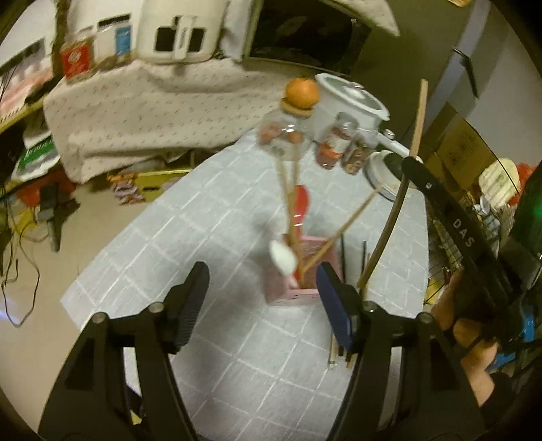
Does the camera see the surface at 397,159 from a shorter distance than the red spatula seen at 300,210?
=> no
